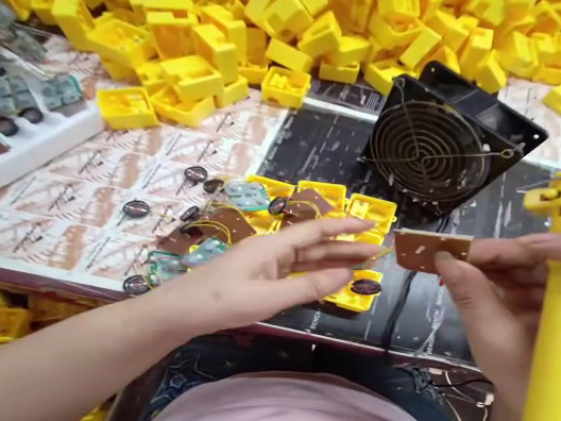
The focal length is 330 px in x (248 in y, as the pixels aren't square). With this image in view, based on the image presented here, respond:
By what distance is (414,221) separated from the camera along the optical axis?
32.4 cm

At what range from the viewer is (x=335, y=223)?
0.20 metres

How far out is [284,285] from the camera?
0.17 metres

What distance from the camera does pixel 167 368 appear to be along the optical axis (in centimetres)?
40.6

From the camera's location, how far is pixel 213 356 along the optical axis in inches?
15.33

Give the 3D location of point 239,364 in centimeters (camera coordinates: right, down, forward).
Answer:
(-5.2, 24.8, 37.7)

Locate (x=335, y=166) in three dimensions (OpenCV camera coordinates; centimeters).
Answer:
(5.9, -5.8, 36.6)

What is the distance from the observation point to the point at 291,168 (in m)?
0.36

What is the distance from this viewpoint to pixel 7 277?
28.9 centimetres

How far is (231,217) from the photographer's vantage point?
0.28 metres

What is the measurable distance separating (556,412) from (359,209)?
0.24 meters

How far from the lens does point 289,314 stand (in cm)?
26.4

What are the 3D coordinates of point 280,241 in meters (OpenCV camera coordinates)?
(0.001, 0.022, 0.184)
